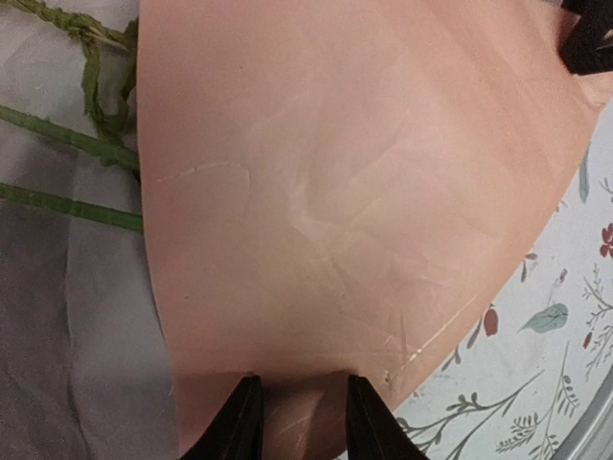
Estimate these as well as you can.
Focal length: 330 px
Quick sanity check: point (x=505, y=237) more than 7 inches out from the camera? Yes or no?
No.
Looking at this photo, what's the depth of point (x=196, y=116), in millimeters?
93 millimeters from the camera.
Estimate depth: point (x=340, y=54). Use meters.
Close to 0.099 meters.
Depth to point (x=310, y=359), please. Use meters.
0.095 meters from the camera.
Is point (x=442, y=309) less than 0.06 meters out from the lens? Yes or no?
No.
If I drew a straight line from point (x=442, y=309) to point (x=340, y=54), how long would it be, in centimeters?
9.2 centimeters
